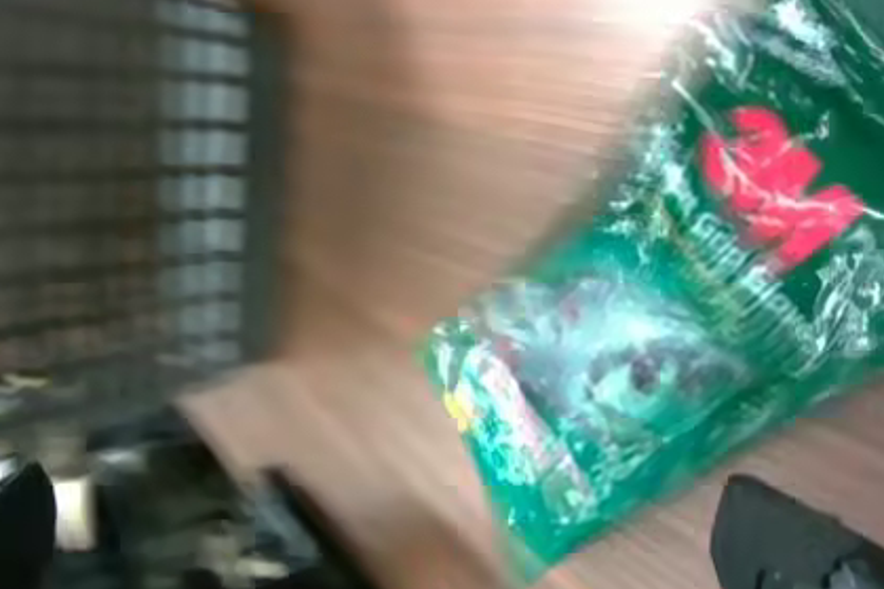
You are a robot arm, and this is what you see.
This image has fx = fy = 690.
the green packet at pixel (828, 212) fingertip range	21.7 cm.
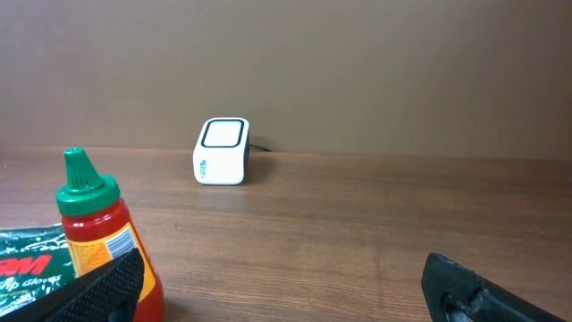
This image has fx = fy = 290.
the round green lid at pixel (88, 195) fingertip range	17.9 cm.
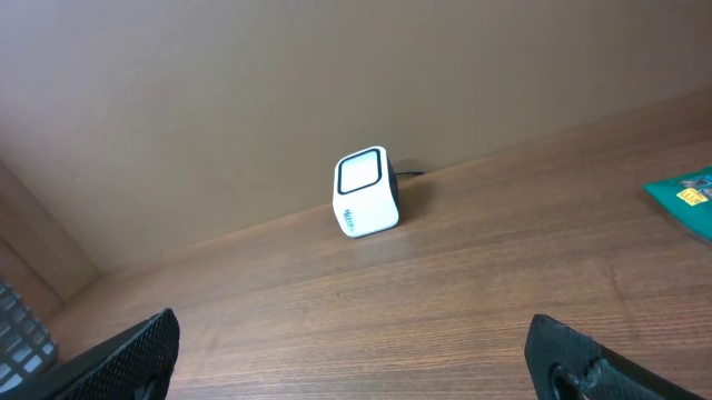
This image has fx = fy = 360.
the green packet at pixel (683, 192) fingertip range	37.6 cm.
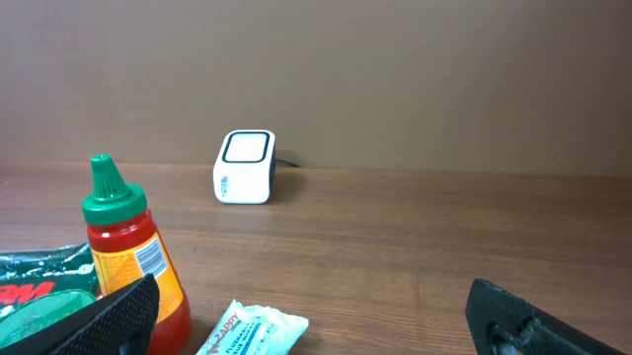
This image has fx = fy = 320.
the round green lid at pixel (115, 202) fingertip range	18.6 cm.
